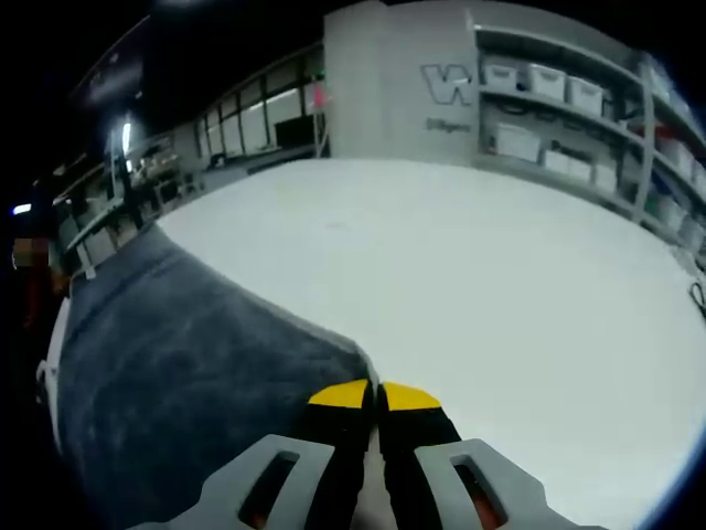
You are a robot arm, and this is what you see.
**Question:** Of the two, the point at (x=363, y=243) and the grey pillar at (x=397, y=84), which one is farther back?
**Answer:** grey pillar at (x=397, y=84)

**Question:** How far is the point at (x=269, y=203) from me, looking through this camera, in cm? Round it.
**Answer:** 42

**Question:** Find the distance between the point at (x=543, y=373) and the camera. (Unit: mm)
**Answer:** 109

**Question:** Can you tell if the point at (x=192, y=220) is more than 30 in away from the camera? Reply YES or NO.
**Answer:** NO

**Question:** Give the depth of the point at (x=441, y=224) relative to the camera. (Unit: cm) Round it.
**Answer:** 29

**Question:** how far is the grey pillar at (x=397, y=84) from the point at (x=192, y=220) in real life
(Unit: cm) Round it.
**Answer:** 245

